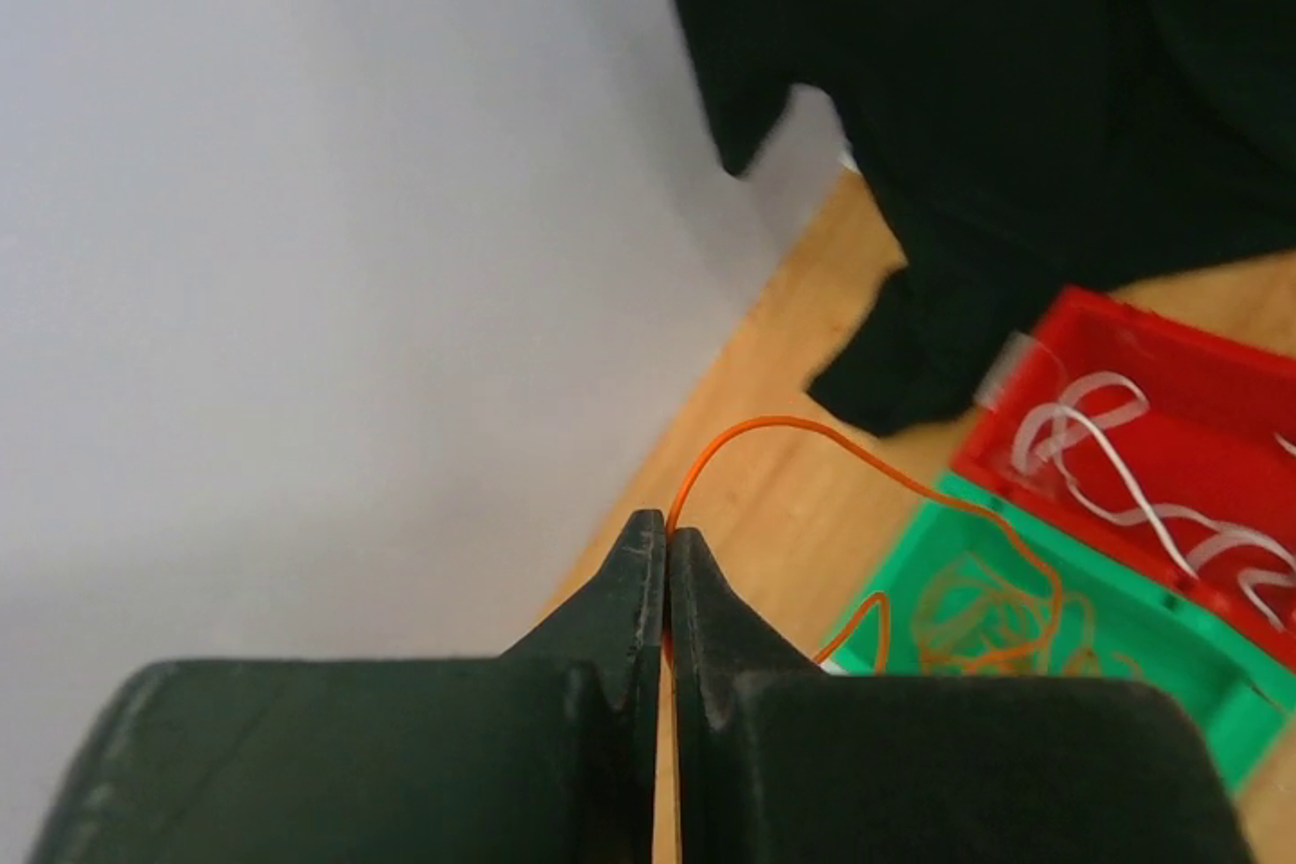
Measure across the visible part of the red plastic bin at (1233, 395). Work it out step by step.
True size ≈ 11.8 cm
Edge pixels: (1139, 572), (1268, 353)
Size in pixels = √((1268 − 1139)² + (572 − 353)²) = 254 px
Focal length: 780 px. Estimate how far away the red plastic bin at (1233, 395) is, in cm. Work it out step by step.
Depth = focal length × true size / size in pixels = 780 × 11.8 / 254 = 36.2 cm
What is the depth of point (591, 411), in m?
0.597
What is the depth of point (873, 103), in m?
0.416
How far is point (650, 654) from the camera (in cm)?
8.5
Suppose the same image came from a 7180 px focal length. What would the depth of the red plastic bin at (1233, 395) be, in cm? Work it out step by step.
Depth = focal length × true size / size in pixels = 7180 × 11.8 / 254 = 333.6 cm
